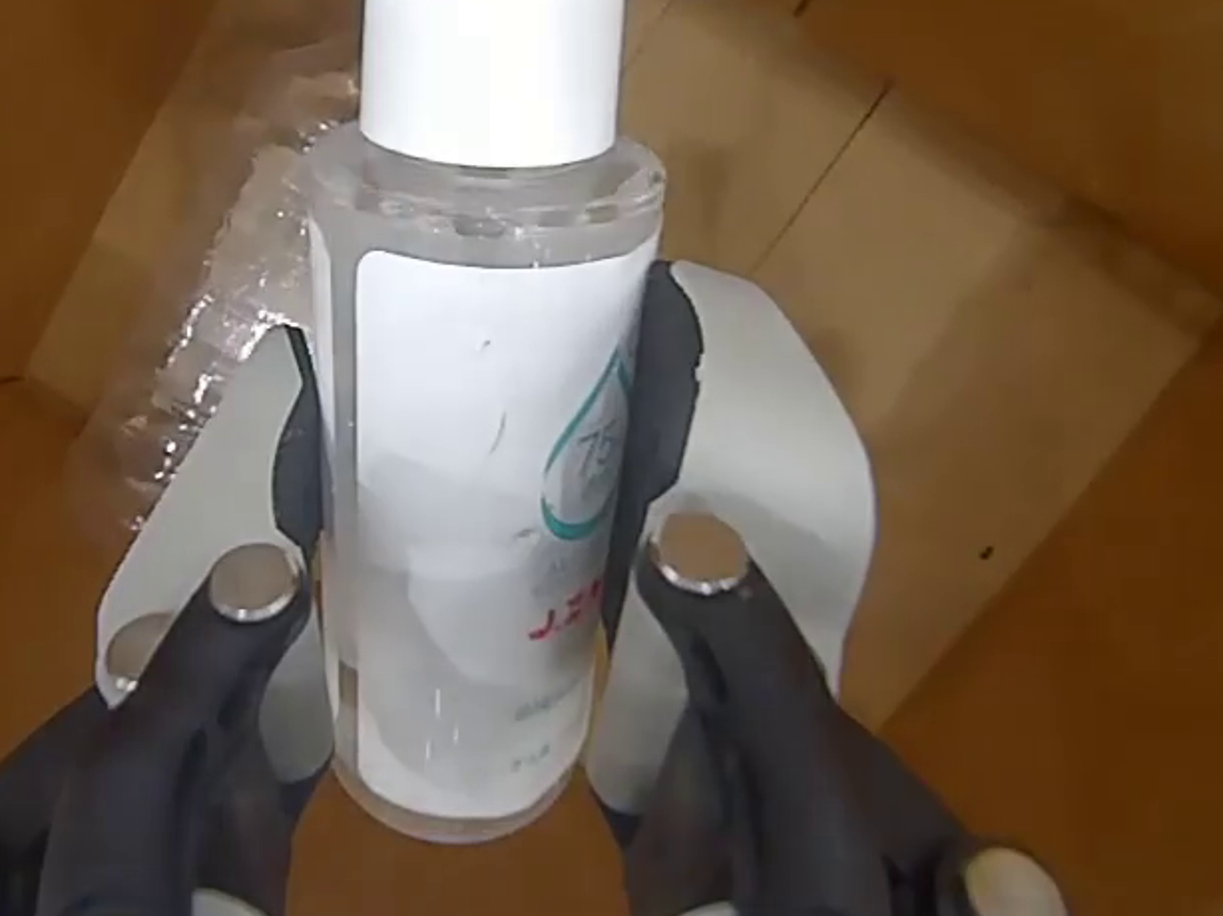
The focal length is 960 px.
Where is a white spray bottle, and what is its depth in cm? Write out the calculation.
Position in the image: (483, 222)
Edge pixels: (312, 223), (662, 212)
Apparent span = sqrt((662 - 312)^2 + (223 - 212)^2) = 350 px
Real span ≈ 3.9 cm
Distance from the camera = focal length * real span / apparent span = 960 * 3.9 / 350 = 10.7 cm
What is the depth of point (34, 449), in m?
0.278
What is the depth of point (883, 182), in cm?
26.4
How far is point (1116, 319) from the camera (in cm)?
25.7
